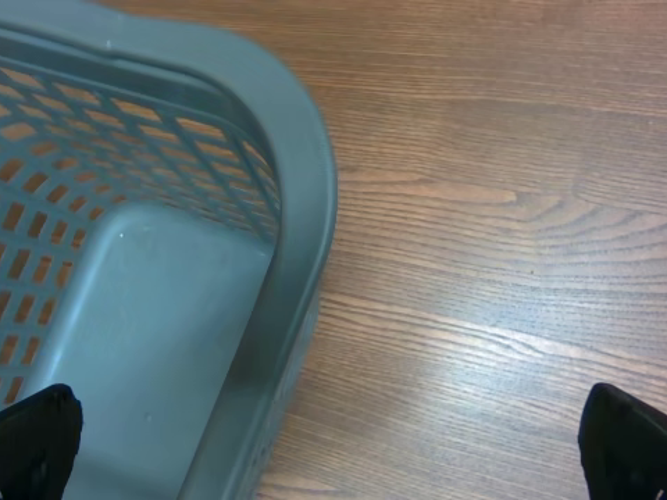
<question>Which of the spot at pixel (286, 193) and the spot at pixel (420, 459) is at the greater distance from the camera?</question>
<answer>The spot at pixel (420, 459)</answer>
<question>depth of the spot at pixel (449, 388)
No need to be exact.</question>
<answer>39 centimeters</answer>
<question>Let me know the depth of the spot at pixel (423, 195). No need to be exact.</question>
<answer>42 centimeters</answer>
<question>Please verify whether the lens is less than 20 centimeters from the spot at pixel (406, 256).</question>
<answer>No</answer>
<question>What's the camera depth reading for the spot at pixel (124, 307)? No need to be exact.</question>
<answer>43 centimeters</answer>
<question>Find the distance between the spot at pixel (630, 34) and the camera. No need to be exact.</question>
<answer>42 centimeters</answer>
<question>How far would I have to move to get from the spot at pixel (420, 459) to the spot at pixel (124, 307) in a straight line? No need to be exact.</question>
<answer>30 centimeters</answer>
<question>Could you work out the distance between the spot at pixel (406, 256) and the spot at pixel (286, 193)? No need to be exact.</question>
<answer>28 centimeters</answer>
